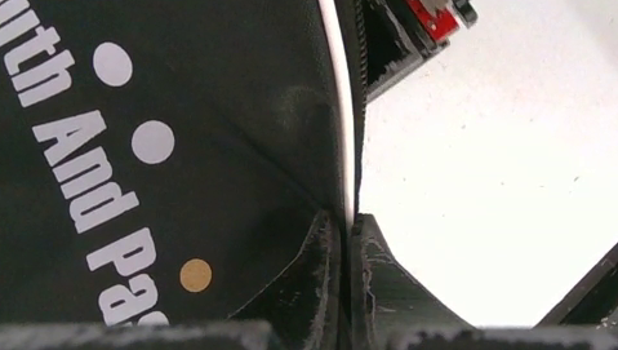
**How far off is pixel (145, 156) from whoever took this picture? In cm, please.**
I'd say 18.7 cm.

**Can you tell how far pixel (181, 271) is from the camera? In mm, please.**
Approximately 185 mm.

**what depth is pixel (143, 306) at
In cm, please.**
Its depth is about 19.1 cm.

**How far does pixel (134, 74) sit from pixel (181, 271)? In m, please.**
Around 0.066 m, point to point.

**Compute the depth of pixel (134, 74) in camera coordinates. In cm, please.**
18.4 cm or so.

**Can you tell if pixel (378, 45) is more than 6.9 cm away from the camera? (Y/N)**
Y

